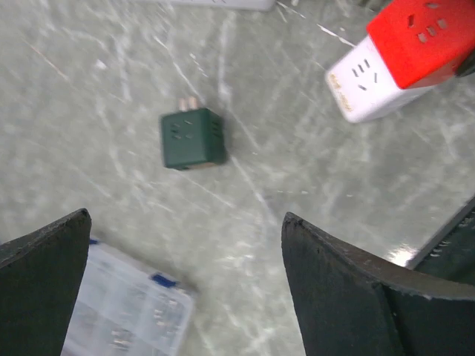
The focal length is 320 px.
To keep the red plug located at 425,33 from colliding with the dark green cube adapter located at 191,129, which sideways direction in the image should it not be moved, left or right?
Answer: Left
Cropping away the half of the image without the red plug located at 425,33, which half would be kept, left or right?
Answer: Right
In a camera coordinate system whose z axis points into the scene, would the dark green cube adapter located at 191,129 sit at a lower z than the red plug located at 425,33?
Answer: No
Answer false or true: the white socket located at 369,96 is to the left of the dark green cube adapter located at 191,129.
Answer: False
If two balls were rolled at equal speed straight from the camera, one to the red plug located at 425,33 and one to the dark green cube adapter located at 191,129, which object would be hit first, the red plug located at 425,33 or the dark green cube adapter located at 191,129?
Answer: The red plug
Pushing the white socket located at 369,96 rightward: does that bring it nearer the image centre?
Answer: No
